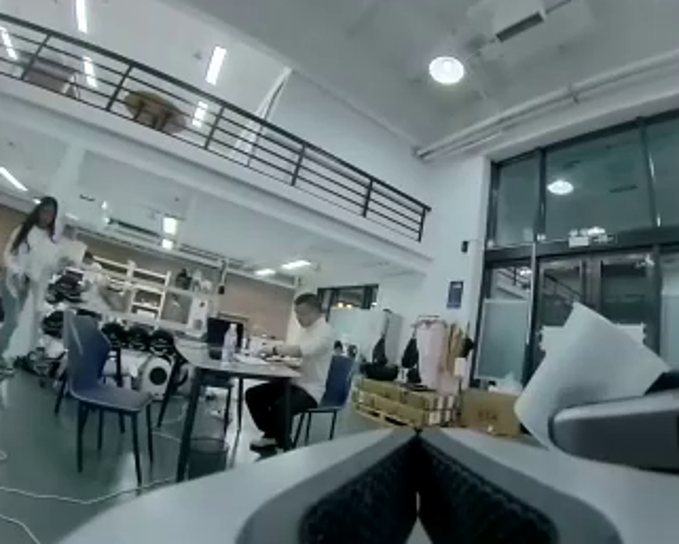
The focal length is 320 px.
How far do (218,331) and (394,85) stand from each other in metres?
5.153

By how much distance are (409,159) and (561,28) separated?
11.133 feet

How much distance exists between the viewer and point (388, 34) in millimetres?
4578

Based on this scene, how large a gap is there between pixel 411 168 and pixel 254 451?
5252 millimetres

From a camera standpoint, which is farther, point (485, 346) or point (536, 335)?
point (485, 346)

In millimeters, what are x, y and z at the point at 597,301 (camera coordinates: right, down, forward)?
(3128, 365, 3109)

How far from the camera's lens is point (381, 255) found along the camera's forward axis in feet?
16.344

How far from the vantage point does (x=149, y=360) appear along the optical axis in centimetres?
296.7

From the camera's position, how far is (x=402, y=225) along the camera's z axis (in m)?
5.494

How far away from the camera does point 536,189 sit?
4.261 meters

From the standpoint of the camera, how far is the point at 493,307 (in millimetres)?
4387

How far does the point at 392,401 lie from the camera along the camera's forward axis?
141.66 inches

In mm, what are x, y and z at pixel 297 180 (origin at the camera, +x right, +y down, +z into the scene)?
(-633, -1318, 4630)

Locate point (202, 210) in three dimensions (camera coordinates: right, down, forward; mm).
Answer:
(-1938, -850, 4432)

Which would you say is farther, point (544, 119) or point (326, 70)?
point (326, 70)

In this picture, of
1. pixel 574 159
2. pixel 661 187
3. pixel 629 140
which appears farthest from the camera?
pixel 574 159

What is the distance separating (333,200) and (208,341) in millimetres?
3237

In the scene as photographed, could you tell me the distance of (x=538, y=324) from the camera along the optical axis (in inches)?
146.30

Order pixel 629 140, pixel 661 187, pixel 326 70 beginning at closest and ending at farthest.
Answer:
pixel 661 187
pixel 629 140
pixel 326 70

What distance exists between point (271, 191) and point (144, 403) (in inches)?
114.59

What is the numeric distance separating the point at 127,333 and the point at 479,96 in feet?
21.005

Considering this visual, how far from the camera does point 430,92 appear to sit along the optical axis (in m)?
5.338

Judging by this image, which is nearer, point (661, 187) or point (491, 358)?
point (661, 187)
